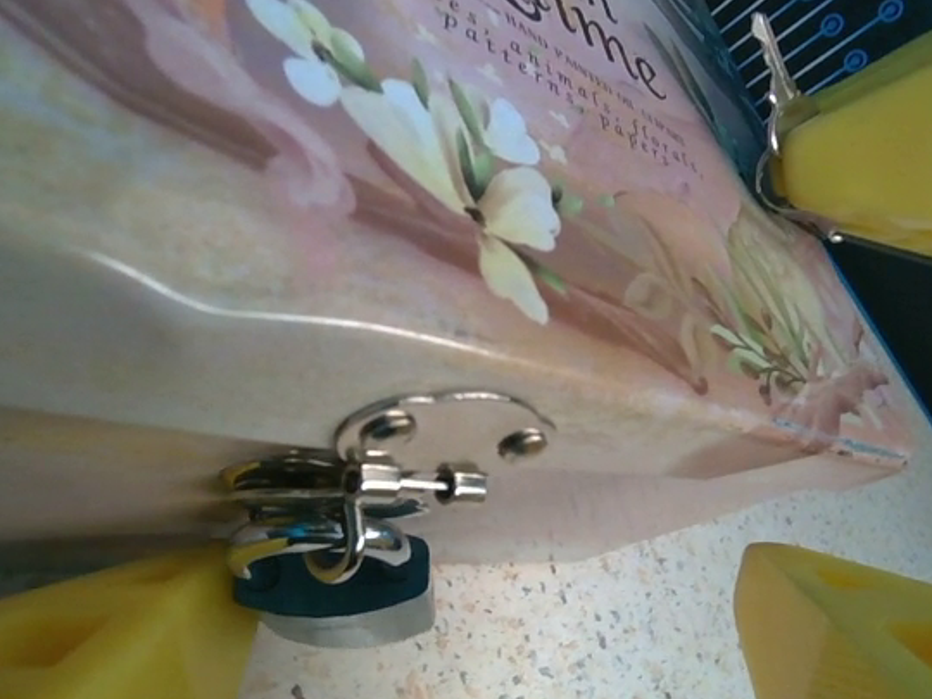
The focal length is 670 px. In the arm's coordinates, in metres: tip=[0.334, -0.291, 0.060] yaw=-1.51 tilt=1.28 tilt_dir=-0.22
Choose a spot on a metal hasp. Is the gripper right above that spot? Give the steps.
Metal hasp: at (320, 560)
Going straight down, the gripper lands at: (317, 643)
Gap right in the picture ≈ -0.028 m
Gap up in the picture ≈ -0.005 m (measured in the arm's xy plane; from this camera angle, the point appears above the landing spot)
Picture right, in the arm's axes = (cos(yaw), sin(yaw)) = (cos(-1.51), sin(-1.51)) = (0.061, -0.998)
Picture up, in the arm's axes = (-sin(yaw), cos(yaw)) = (0.998, 0.061)
Move = gap right · picture right + gap up · picture up = -0.028 · (0.061, -0.998) + (-0.005) · (0.998, 0.061) = (-0.007, 0.028) m
New position = tip + move = (0.334, -0.291) + (-0.007, 0.028) = (0.327, -0.263) m
Length of the move = √((-0.007)² + 0.028²) = 0.029 m
Lined up (within 0.02 m)? 0.029 ≥ 0.02, so no
